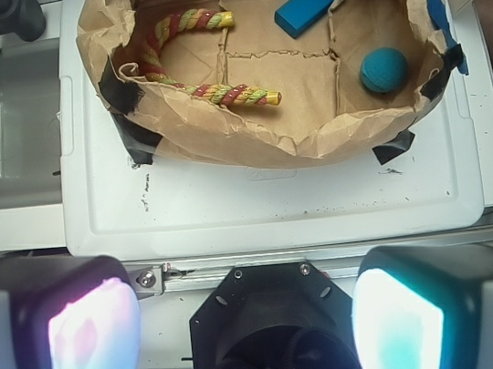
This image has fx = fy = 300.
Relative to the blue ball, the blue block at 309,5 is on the left in the image.
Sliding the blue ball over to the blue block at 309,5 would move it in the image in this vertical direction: up.
